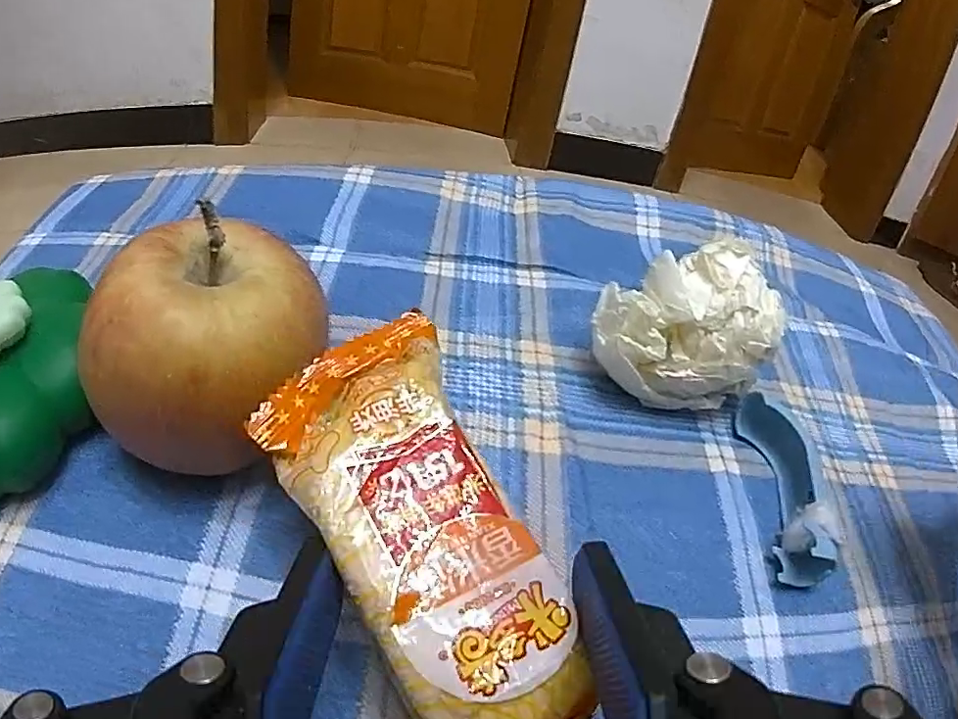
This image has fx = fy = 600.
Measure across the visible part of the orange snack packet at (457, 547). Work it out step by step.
True span ≈ 3.5 cm
Edges: (354, 598), (516, 520)
Span in the image = √((516 - 354)² + (598 - 520)²) = 180 px
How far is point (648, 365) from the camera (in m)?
0.189
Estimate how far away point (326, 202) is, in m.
0.268
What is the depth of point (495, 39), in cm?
159.5
